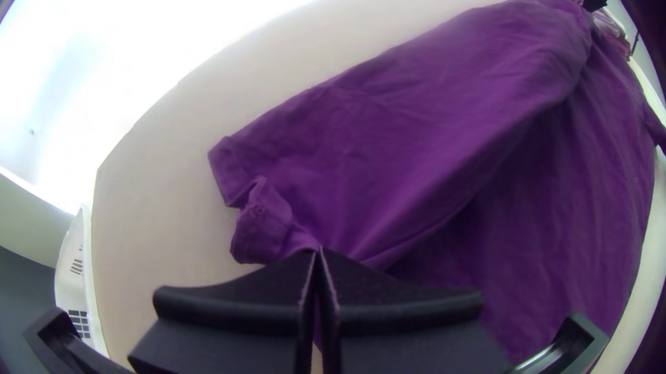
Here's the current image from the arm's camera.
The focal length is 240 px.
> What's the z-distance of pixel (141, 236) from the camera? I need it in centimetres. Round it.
Close to 20 cm.
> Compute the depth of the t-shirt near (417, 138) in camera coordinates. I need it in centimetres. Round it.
About 14 cm from the camera.
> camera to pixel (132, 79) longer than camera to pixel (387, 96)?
yes
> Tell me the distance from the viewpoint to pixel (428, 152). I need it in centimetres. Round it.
Looks like 13 cm.
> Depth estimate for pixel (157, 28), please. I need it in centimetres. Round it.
Looks like 31 cm.
